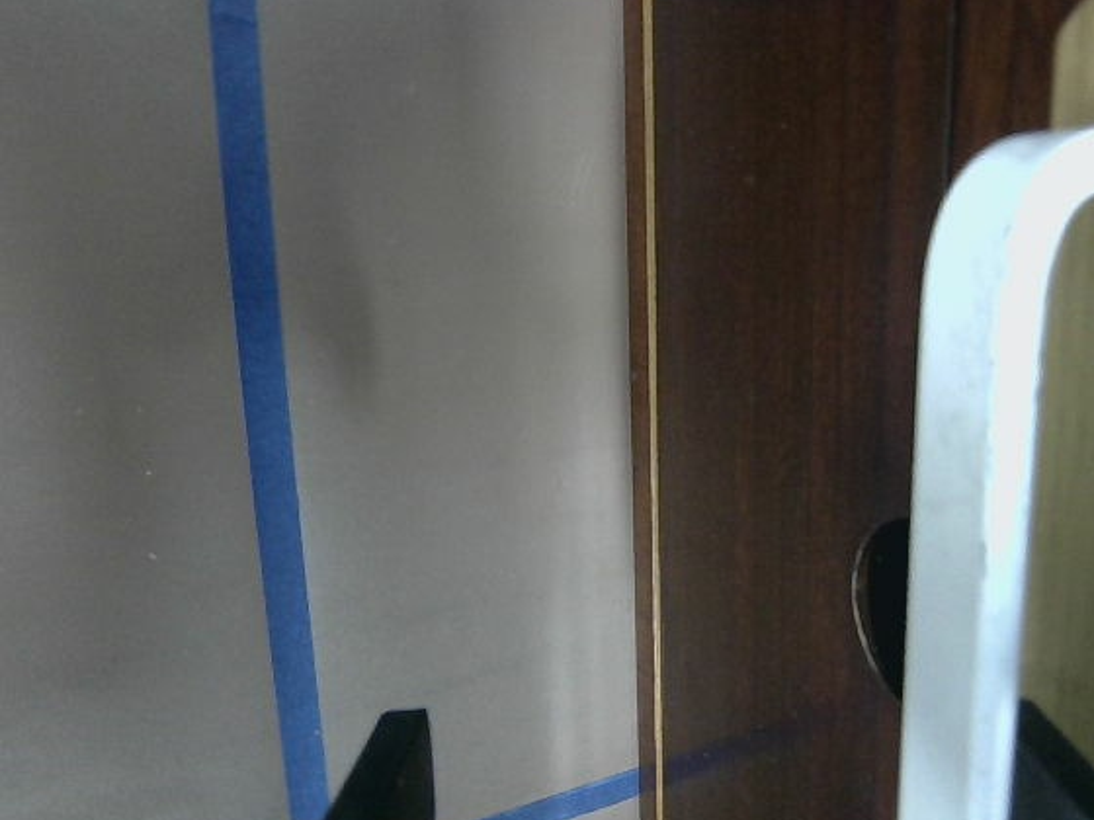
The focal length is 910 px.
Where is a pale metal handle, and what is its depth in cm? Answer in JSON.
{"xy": [987, 494], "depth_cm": 10.7}
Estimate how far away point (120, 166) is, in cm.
19.3
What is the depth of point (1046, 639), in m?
0.133
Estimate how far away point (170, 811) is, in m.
0.221
